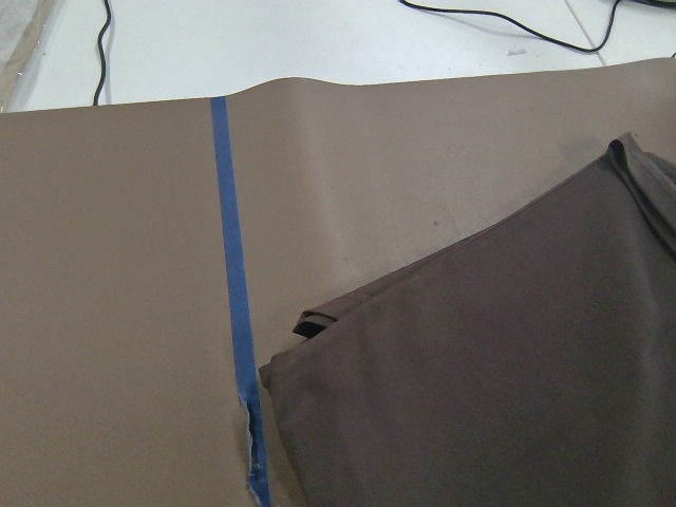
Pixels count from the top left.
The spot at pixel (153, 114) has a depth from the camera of 32.1 centimeters.
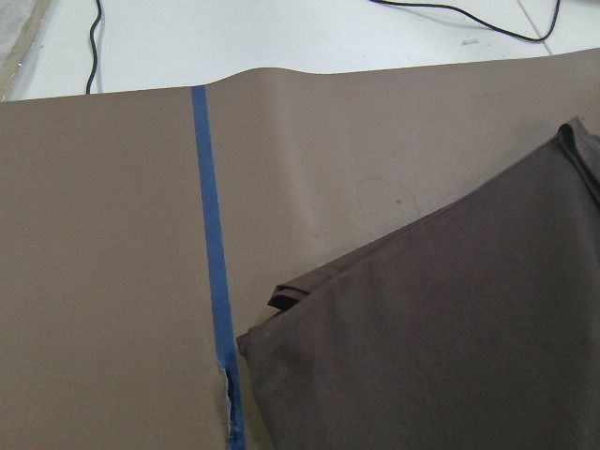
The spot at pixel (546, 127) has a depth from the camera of 32.5 centimeters.
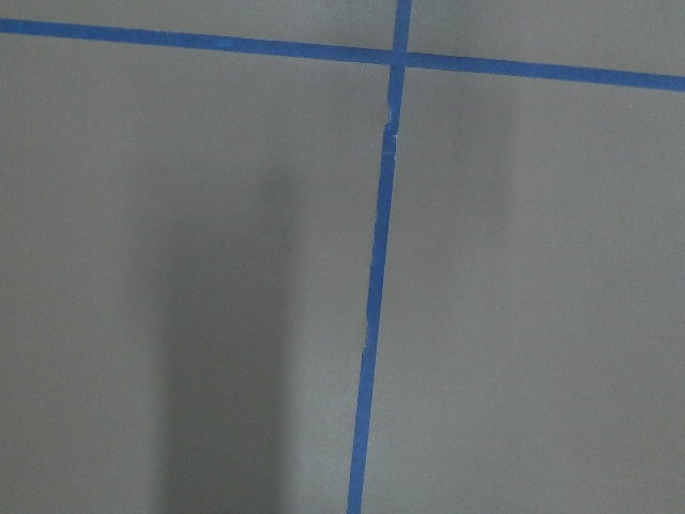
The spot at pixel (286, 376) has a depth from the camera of 35.3 centimeters.
